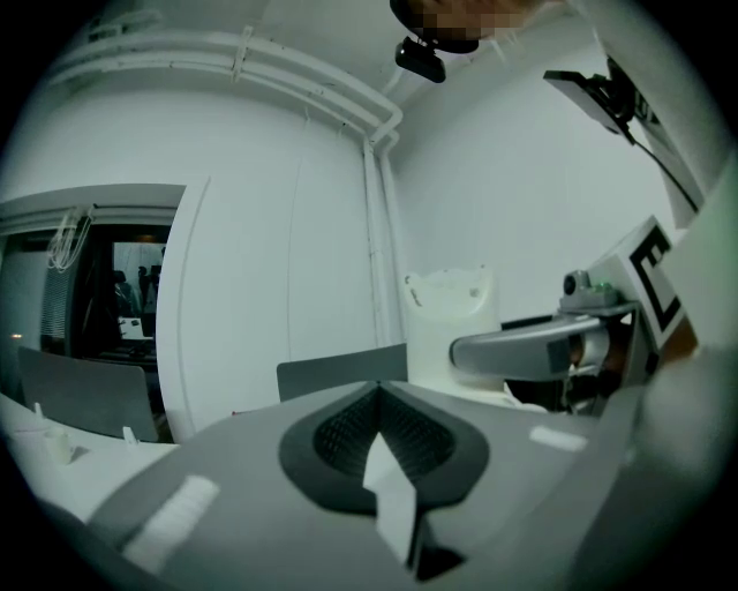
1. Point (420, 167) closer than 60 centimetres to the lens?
nope
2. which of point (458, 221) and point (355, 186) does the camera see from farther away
point (355, 186)
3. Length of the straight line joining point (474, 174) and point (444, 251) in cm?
52
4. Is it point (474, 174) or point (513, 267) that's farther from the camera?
point (474, 174)
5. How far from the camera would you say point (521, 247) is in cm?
68
